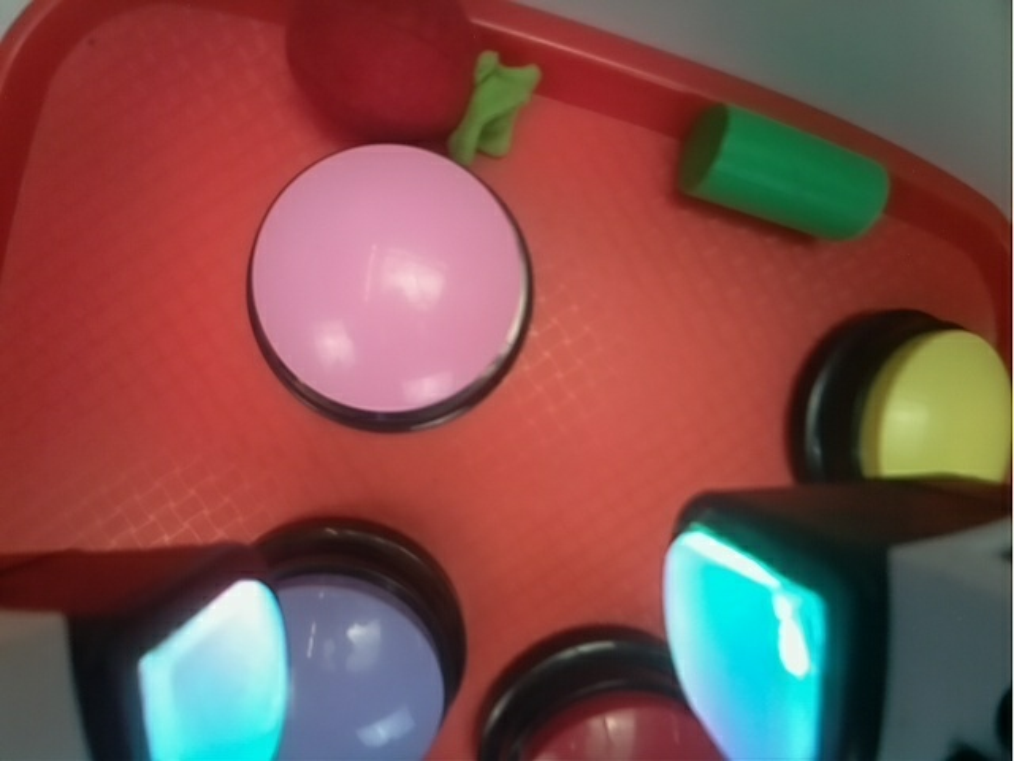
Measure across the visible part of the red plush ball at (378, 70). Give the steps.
Physical size ≈ 4.9 cm
Edges: (293, 70), (472, 70)
Size in pixels = 472 − 293 = 179 px
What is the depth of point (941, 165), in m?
0.176
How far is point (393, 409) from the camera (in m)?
0.139
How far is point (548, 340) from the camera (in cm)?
17.7
